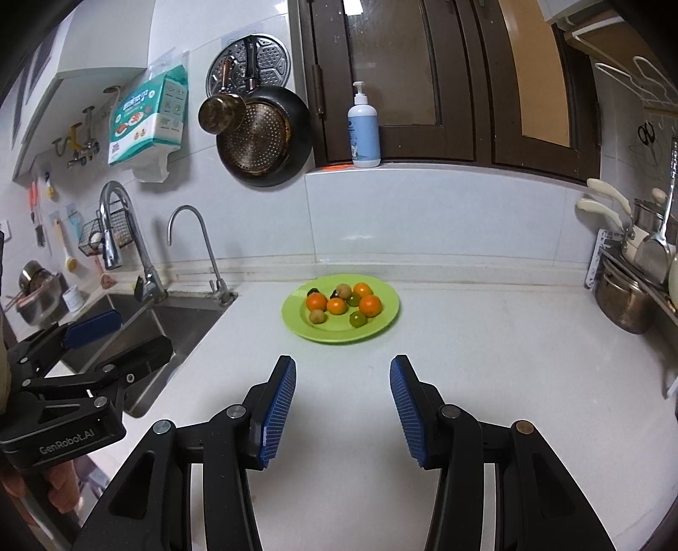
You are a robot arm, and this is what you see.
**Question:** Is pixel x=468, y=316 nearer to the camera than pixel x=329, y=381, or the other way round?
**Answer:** pixel x=329, y=381

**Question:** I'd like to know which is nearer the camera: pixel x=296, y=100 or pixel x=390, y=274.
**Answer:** pixel x=296, y=100

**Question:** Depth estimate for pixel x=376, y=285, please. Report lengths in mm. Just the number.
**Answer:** 533

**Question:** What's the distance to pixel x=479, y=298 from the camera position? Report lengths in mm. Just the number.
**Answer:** 488

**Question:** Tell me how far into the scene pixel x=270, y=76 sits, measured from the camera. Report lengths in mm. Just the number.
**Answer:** 385

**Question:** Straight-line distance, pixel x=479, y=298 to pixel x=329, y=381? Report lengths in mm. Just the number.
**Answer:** 349

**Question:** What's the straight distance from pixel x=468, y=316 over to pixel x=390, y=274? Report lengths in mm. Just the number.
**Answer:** 197

